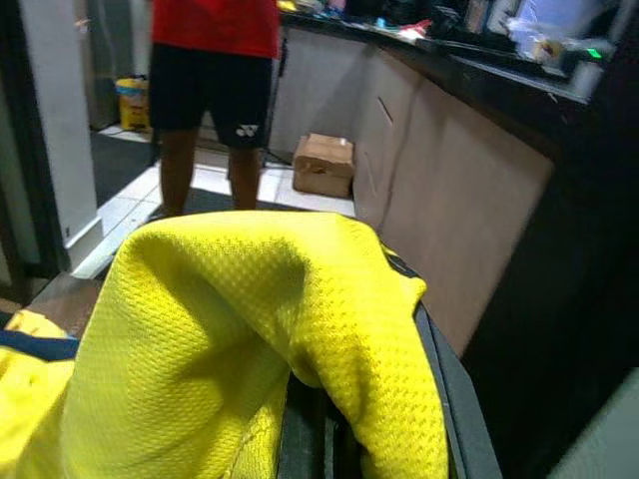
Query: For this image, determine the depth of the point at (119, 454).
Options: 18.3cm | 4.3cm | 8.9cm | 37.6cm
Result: 8.9cm
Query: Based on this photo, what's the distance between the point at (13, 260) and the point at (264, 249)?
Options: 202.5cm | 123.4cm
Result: 123.4cm
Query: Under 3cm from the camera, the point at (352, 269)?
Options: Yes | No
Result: No
